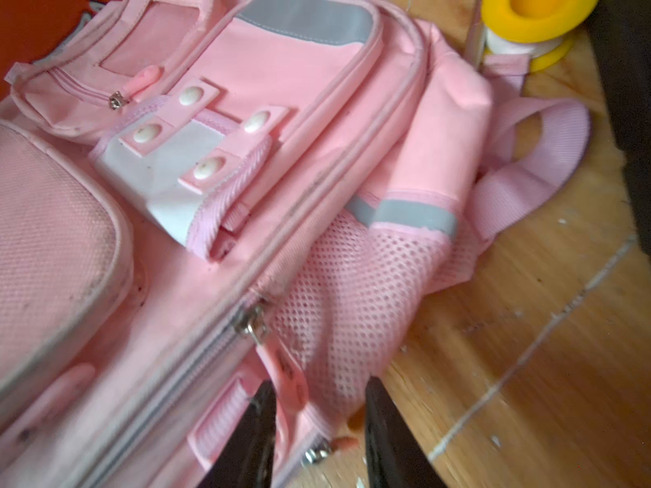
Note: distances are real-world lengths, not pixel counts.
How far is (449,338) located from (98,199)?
0.615ft

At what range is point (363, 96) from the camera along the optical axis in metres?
0.141

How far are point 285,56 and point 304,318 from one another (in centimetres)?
14.2

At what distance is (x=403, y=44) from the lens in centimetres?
14.8

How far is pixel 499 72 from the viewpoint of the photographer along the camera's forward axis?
0.173 metres

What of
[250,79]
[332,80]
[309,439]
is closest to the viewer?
[309,439]

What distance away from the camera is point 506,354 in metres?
0.142

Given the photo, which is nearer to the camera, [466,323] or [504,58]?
[466,323]

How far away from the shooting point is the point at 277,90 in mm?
151

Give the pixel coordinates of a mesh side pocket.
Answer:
(344, 296)

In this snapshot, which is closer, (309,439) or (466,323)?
(309,439)

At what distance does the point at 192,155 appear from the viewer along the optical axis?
0.456 feet

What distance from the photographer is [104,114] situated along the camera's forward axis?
0.619ft

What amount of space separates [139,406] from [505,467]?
159mm

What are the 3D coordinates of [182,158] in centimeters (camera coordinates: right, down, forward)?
(-7.5, -4.2, 13.9)

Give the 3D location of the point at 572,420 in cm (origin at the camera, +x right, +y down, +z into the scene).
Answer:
(11.3, 7.6, 12.9)

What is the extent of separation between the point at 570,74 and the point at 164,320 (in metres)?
0.252

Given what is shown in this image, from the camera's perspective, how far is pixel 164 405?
99 millimetres
